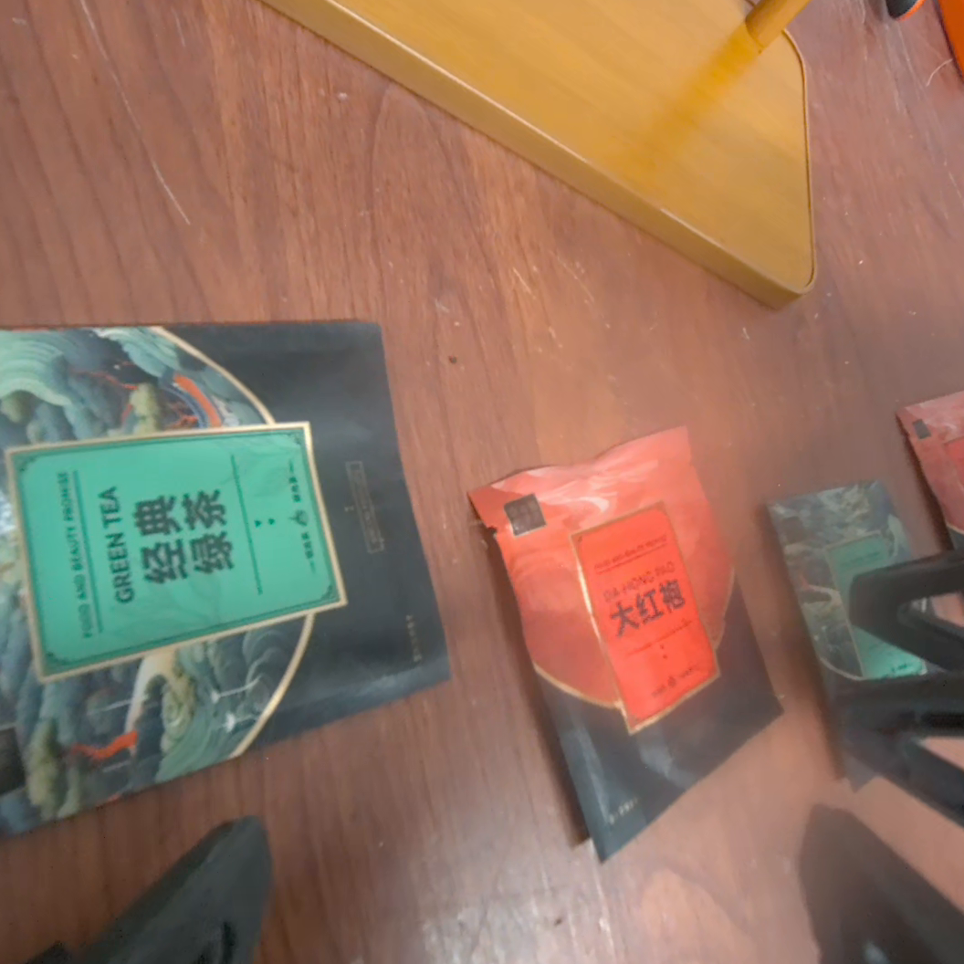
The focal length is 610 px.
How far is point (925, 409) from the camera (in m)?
0.28
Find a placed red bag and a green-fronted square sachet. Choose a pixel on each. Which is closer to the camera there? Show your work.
Placed red bag: pixel (611, 542), depth ≈ 17.1 cm
Green-fronted square sachet: pixel (172, 530), depth ≈ 11.5 cm
Compare the depths: 11.5 < 17.1
Answer: green-fronted square sachet
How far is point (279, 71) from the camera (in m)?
0.15
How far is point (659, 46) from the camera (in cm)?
22.4
